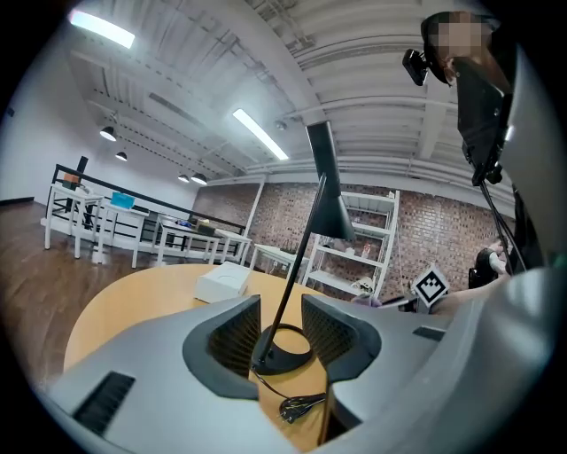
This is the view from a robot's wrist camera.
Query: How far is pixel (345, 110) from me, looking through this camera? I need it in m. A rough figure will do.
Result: About 1.5 meters
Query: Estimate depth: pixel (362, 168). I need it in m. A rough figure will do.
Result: About 2.0 meters
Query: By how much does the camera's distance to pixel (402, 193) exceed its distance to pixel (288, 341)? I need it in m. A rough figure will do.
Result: About 1.5 meters
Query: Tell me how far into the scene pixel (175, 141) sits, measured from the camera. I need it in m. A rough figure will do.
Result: About 2.8 meters
